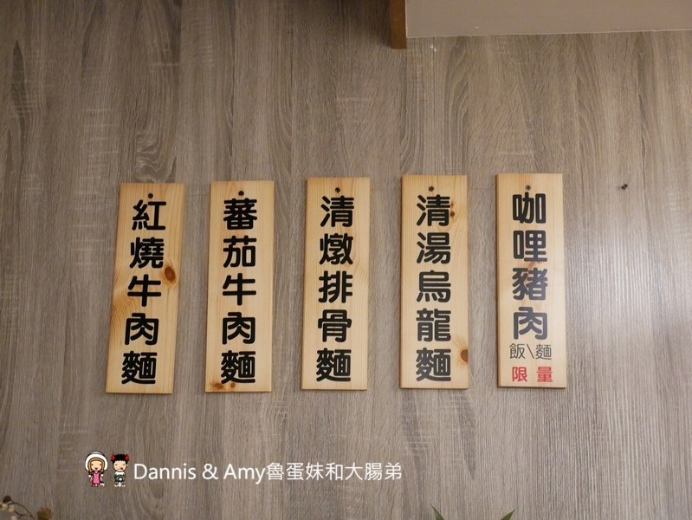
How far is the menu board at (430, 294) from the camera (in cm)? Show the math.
Edge pixels: (436, 174), (436, 389)
Actual span ≈ 31.1 cm
Apparent span = 389 - 174 = 215 px
Focal length ≈ 1160 px
Depth = focal length · actual span / apparent span = 1160 · 31.1 / 215 = 167.8 cm
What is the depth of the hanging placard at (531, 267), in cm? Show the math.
Edge pixels: (530, 173), (530, 388)
Actual span ≈ 31.0 cm
Apparent span = 388 - 173 = 215 px
Depth = focal length · actual span / apparent span = 1160 · 31.0 / 215 = 167.3 cm
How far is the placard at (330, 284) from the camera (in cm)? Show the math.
Edge pixels: (337, 177), (334, 391)
Actual span ≈ 31.0 cm
Apparent span = √((337 - 334)² + (391 - 177)²) = 214 px
Depth = focal length · actual span / apparent span = 1160 · 31.0 / 214 = 168.0 cm
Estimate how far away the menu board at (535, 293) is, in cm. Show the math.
Edge pixels: (531, 173), (531, 387)
Actual span ≈ 30.7 cm
Apparent span = 387 - 173 = 214 px
Depth = focal length · actual span / apparent span = 1160 · 30.7 / 214 = 166.4 cm
